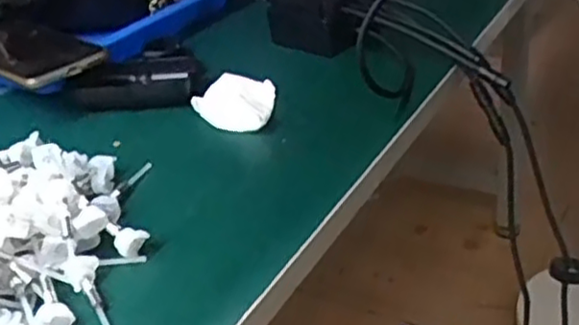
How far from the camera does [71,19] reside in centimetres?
66.5

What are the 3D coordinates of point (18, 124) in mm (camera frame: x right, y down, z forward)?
(-224, -32, 578)

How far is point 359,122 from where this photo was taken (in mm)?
498

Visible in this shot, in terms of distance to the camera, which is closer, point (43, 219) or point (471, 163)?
point (43, 219)

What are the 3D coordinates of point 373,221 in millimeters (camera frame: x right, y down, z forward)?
(162, 115, 1341)

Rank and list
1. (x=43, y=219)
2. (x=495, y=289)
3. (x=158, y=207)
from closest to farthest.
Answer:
(x=43, y=219), (x=158, y=207), (x=495, y=289)

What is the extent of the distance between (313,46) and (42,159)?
26.7 cm

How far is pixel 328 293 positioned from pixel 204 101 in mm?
766

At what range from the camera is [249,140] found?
0.506 metres

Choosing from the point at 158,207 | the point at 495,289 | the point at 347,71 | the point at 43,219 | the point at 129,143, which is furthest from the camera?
the point at 495,289

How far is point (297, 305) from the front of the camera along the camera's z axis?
1.216 metres

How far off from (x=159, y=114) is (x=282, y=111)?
96 mm

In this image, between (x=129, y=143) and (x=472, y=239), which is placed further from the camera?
(x=472, y=239)

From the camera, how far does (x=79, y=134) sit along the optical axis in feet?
1.791

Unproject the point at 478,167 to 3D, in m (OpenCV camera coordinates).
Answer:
(0.348, 0.009, 1.271)

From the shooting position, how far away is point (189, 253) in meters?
0.412

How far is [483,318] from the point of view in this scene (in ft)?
3.970

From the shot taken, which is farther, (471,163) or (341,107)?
(471,163)

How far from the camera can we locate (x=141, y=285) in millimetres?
388

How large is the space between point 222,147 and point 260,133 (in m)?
0.030

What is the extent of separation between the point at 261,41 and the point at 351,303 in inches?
27.47

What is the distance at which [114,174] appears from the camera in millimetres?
480

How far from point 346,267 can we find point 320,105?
2.577 feet
